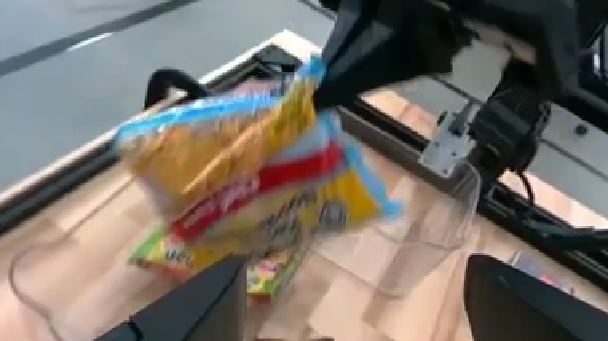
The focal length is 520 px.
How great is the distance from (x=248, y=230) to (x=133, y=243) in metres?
0.266

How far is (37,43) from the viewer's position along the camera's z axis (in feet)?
6.747

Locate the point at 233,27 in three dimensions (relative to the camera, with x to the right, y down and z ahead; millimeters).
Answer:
(-350, -715, 2620)

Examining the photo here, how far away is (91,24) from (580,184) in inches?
96.00

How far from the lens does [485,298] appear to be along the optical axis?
0.312 ft

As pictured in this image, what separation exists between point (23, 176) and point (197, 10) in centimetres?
138.2

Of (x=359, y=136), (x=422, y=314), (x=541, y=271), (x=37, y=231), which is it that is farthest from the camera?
(x=359, y=136)

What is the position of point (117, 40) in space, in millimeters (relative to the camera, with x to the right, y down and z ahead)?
(-798, -556, 2240)

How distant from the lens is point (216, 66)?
2.331m

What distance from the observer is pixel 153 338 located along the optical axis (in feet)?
0.222

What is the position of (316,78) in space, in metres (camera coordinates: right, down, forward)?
(0.007, -0.050, 0.284)

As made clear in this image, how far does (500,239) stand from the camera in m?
0.708

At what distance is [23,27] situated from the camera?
82.81 inches

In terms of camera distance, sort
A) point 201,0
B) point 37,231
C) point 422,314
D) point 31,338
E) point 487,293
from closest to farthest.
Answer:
point 487,293 < point 31,338 < point 37,231 < point 422,314 < point 201,0

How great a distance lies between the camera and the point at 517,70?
26.0 centimetres

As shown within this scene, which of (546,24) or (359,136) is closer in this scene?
(546,24)

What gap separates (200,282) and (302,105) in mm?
193

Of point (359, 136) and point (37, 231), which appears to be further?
point (359, 136)

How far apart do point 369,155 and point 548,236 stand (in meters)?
0.272

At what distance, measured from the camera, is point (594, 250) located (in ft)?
2.244

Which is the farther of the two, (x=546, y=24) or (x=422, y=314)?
(x=422, y=314)

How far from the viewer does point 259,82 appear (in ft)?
2.602

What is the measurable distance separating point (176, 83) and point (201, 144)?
0.441 m
